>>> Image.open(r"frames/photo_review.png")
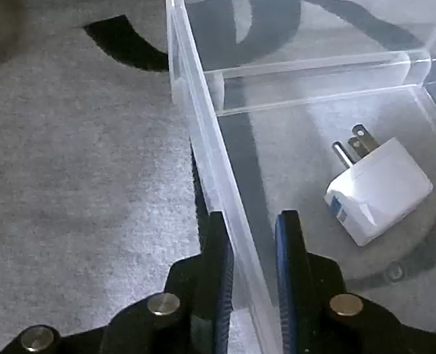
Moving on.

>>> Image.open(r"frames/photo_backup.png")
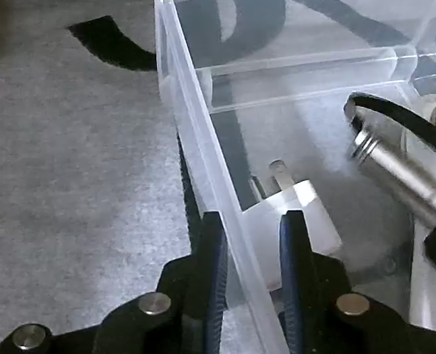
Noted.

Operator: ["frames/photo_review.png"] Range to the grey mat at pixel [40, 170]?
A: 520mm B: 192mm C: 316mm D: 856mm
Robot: B: 192mm
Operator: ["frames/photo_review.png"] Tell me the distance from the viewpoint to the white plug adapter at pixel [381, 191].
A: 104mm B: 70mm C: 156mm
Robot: C: 156mm
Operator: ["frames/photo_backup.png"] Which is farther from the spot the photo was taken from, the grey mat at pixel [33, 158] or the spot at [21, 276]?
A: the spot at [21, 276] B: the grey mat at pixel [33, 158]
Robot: B: the grey mat at pixel [33, 158]
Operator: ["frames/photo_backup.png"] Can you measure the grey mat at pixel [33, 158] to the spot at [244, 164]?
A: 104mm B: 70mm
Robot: A: 104mm
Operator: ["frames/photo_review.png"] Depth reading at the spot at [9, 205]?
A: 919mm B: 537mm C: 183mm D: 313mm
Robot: C: 183mm
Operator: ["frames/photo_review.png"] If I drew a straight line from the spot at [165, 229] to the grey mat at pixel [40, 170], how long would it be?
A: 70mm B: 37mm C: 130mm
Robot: A: 70mm
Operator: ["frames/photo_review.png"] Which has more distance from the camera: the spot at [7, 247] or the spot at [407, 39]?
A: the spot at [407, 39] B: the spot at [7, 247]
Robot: A: the spot at [407, 39]
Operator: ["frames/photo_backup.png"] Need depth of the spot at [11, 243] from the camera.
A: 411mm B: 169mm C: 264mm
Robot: B: 169mm
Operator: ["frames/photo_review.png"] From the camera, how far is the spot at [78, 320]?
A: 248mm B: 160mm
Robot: B: 160mm
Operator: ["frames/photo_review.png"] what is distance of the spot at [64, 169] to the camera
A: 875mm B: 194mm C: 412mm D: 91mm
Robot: B: 194mm
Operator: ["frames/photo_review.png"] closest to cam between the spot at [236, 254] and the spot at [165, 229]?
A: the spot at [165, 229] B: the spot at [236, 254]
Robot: B: the spot at [236, 254]
